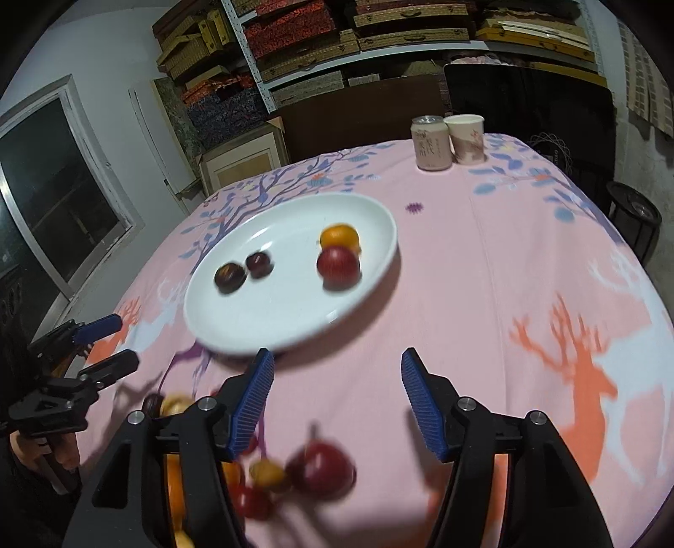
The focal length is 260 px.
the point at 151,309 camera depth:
34.1 cm
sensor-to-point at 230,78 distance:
126.4 cm
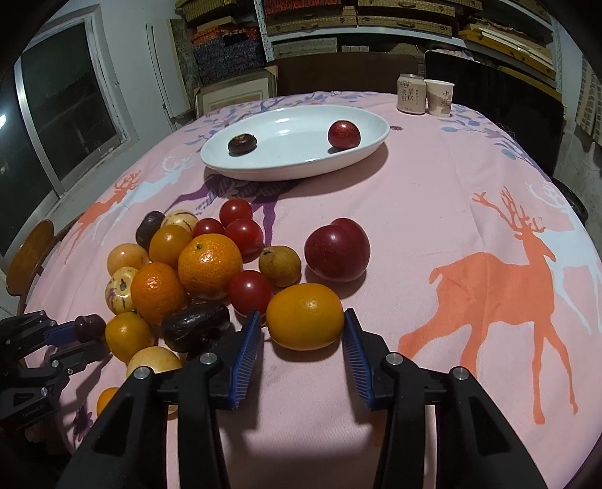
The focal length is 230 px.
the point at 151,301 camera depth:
12.2 cm
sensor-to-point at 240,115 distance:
49.1 cm
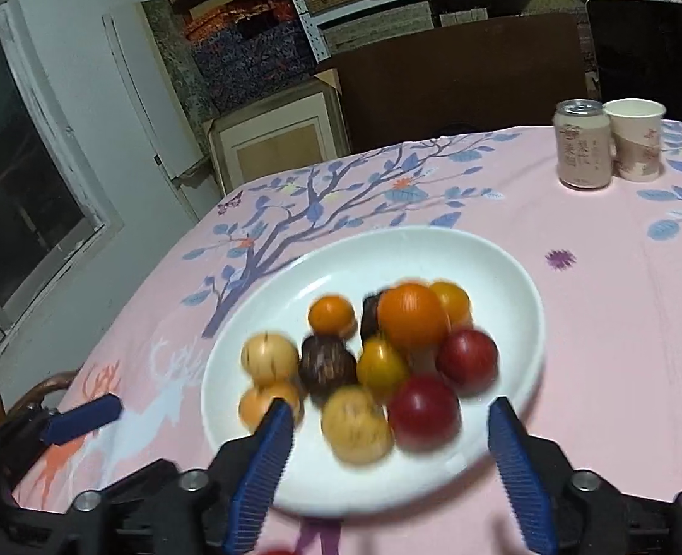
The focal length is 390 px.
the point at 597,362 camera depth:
20.9 cm
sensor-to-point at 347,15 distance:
113.8 cm
